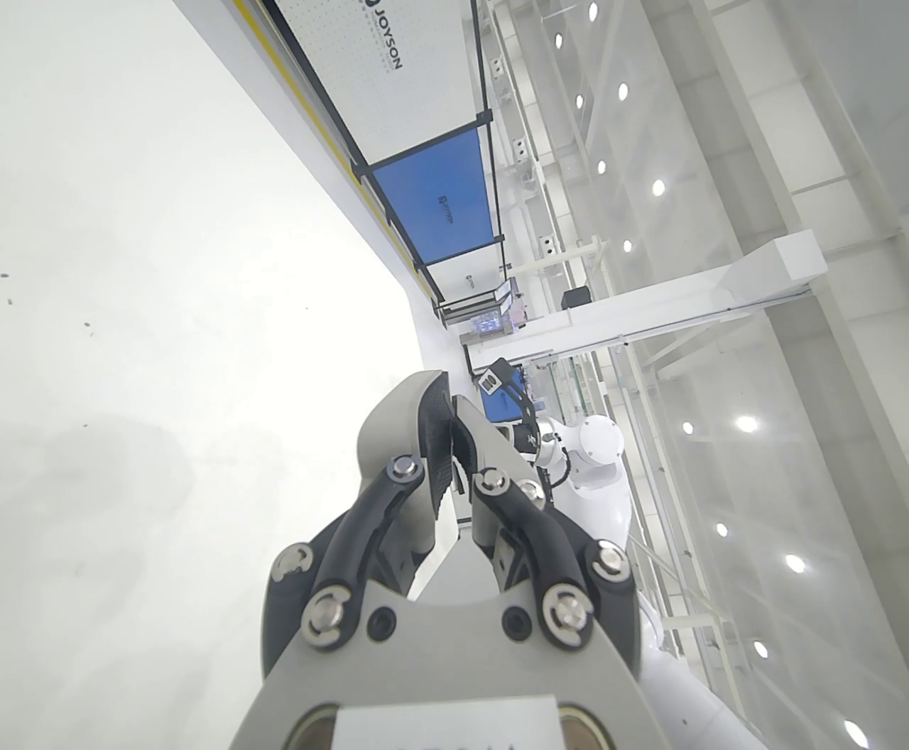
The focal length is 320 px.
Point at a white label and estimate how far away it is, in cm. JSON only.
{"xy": [509, 722], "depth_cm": 4.6}
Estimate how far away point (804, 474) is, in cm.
260.0
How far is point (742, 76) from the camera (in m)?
2.31
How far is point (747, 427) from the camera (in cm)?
308.0
